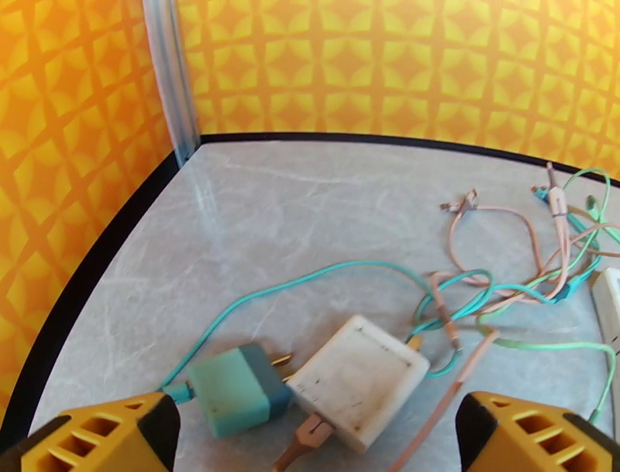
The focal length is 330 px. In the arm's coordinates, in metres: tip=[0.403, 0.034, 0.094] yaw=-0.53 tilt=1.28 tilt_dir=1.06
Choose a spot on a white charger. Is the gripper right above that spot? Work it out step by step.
White charger: at (360, 381)
Going straight down, the gripper lands at: (325, 454)
Offset right in the picture: about 0.018 m
Offset up in the picture: about 0.033 m
Picture right, in the arm's axes = (cos(yaw), sin(yaw)) = (cos(-0.53), sin(-0.53)) = (0.863, -0.506)
Picture up, in the arm's axes = (-sin(yaw), cos(yaw)) = (0.506, 0.863)
Move = offset right * picture right + offset up * picture up = 0.018 * (0.863, -0.506) + 0.033 * (0.506, 0.863) = (0.032, 0.019) m
Goal = tip + move = (0.403, 0.034) + (0.032, 0.019) = (0.435, 0.053) m
Distance to move = sqrt(0.032^2 + 0.019^2) = 0.037 m
Lined up (within 0.02 m)? 0.037 >= 0.02, so no
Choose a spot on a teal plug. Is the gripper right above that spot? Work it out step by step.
Teal plug: at (236, 389)
Going straight down, the gripper lands at: (325, 454)
Offset right in the picture: about -0.044 m
Offset up in the picture: about 0.028 m
Picture right, in the arm's axes = (cos(yaw), sin(yaw)) = (cos(-0.53), sin(-0.53)) = (0.863, -0.506)
Picture up, in the arm's axes = (-sin(yaw), cos(yaw)) = (0.506, 0.863)
Move = offset right * picture right + offset up * picture up = -0.044 * (0.863, -0.506) + 0.028 * (0.506, 0.863) = (-0.024, 0.046) m
Goal = tip + move = (0.403, 0.034) + (-0.024, 0.046) = (0.379, 0.080) m
Distance to move = sqrt((-0.024)^2 + 0.046^2) = 0.052 m
Lined up (within 0.02 m)? 0.052 >= 0.02, so no
